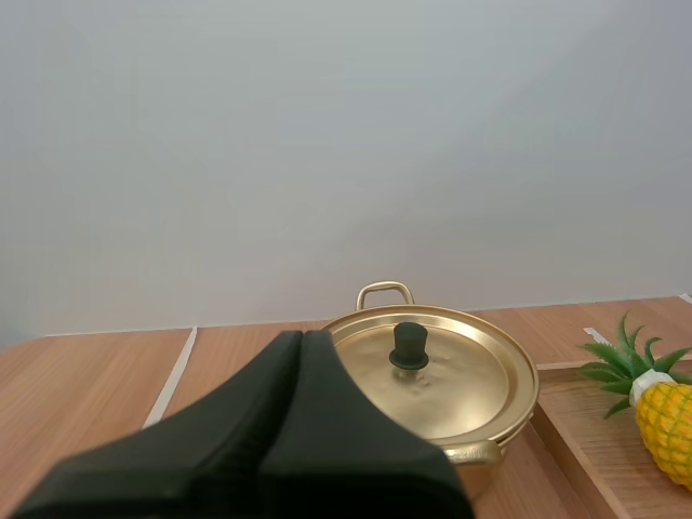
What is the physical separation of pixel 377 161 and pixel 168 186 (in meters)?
0.224

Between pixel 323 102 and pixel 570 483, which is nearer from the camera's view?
pixel 570 483

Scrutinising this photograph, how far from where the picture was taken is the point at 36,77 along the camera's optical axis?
393 millimetres

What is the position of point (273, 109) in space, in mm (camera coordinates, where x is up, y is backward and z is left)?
(149, -421, 81)

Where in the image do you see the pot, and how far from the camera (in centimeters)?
[466, 381], 27.8 centimeters

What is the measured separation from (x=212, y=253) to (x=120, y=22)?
23.7cm

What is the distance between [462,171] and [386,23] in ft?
0.551

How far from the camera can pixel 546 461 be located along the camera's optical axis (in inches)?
12.06

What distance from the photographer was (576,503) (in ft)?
0.897

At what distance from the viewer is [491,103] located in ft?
1.429

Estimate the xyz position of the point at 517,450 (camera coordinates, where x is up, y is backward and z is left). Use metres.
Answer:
(-0.145, -0.316, -0.124)

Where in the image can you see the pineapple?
[673,428]

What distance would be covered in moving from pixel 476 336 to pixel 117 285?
0.398m

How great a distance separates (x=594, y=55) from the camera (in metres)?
0.427

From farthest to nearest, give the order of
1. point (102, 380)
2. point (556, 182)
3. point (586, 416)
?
point (556, 182) > point (102, 380) > point (586, 416)

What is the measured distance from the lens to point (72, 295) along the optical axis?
48.1cm

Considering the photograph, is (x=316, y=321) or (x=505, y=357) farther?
(x=316, y=321)

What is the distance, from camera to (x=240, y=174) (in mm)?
444

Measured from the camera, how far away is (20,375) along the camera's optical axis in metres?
0.424
